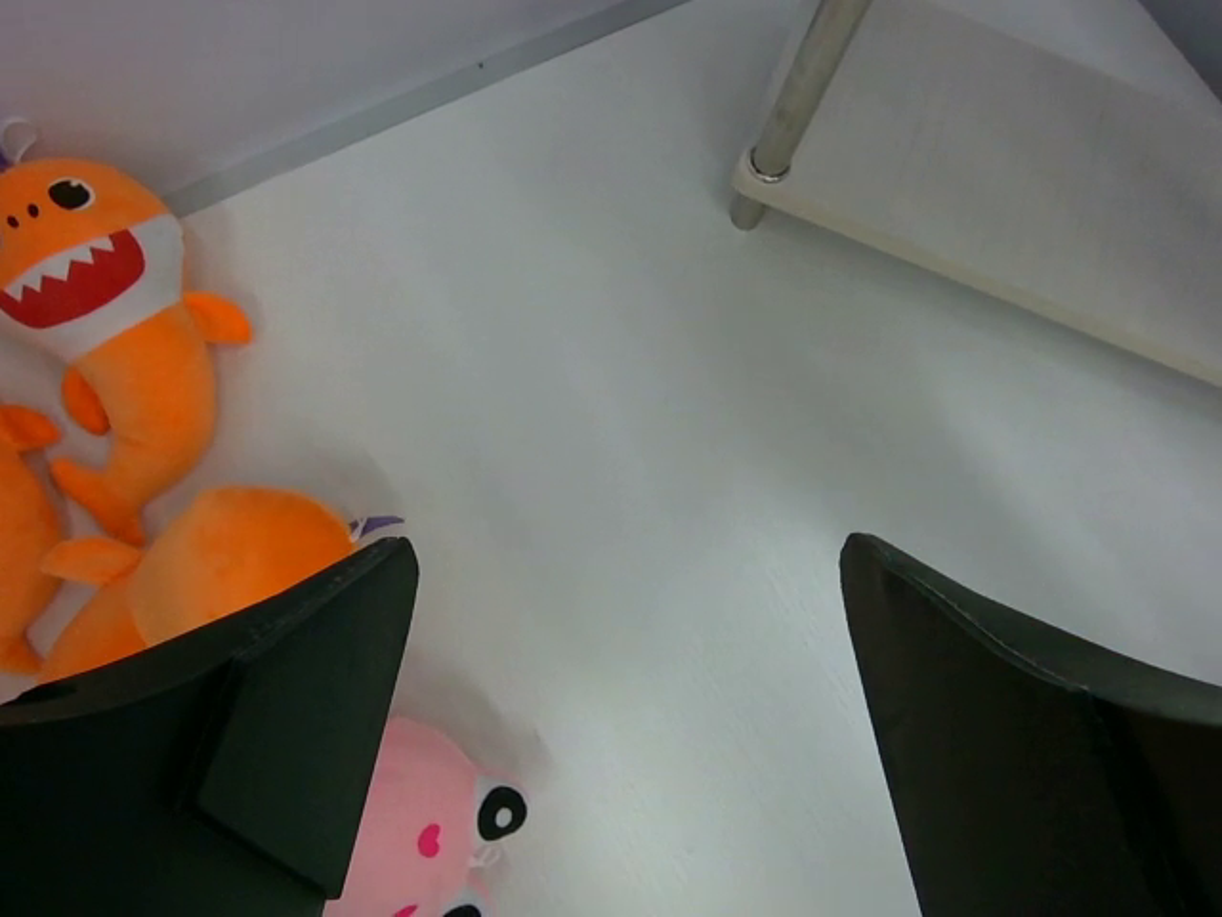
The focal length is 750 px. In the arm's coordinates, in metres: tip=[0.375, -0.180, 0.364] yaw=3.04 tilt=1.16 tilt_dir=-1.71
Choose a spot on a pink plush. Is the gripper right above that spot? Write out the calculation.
Pink plush: at (434, 812)
Going straight down, the gripper lands at: (580, 641)
Error right in the picture ≈ -0.075 m
Error up in the picture ≈ -0.090 m
Picture right, in the arm's axes = (cos(yaw), sin(yaw)) = (cos(3.04), sin(3.04)) = (-0.995, 0.101)
Picture up, in the arm's axes = (-sin(yaw), cos(yaw)) = (-0.101, -0.995)
Move = error right × picture right + error up × picture up = -0.075 × (-0.995, 0.101) + (-0.090) × (-0.101, -0.995) = (0.084, 0.082) m
New position = tip + move = (0.375, -0.180) + (0.084, 0.082) = (0.459, -0.098) m
Distance to move = √(0.084² + 0.082²) = 0.117 m
Lined up (within 0.02 m)? 0.117 ≥ 0.02, so no
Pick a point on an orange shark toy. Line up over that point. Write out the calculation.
Orange shark toy: at (90, 243)
Going straight down, the gripper lands at: (580, 641)
Error right in the picture ≈ -0.282 m
Error up in the picture ≈ 0.209 m
Picture right, in the arm's axes = (cos(yaw), sin(yaw)) = (cos(3.04), sin(3.04)) = (-0.995, 0.101)
Picture up, in the arm's axes = (-sin(yaw), cos(yaw)) = (-0.101, -0.995)
Move = error right × picture right + error up × picture up = -0.282 × (-0.995, 0.101) + 0.209 × (-0.101, -0.995) = (0.259, -0.236) m
New position = tip + move = (0.375, -0.180) + (0.259, -0.236) = (0.634, -0.416) m
Distance to move = √(0.259² + (-0.236)²) = 0.350 m
Lined up to begin with (within 0.02 m)? 0.350 ≥ 0.02, so no
